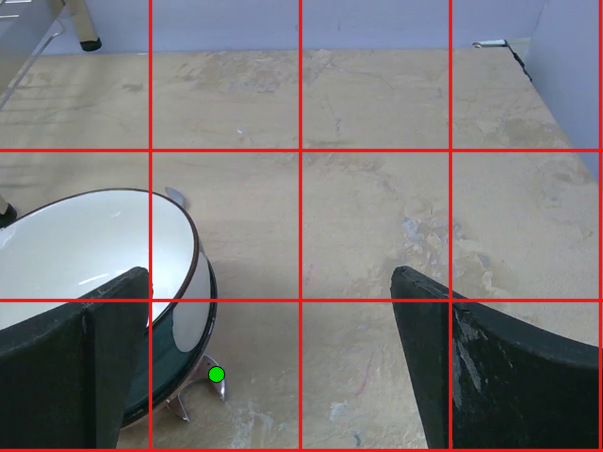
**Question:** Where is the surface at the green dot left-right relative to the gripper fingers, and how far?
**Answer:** Left by 0.032 meters

